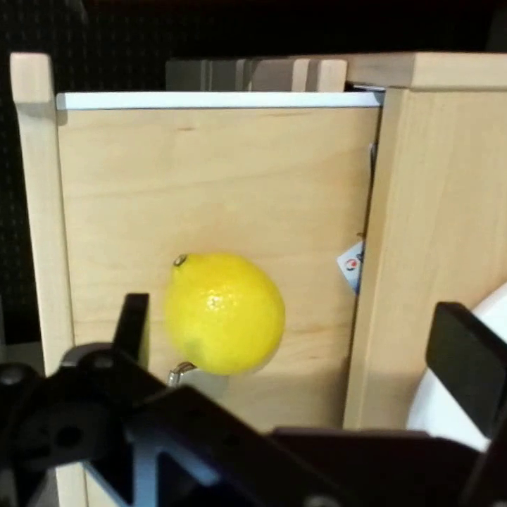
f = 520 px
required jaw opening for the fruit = 7.3 centimeters
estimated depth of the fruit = 29.1 centimeters
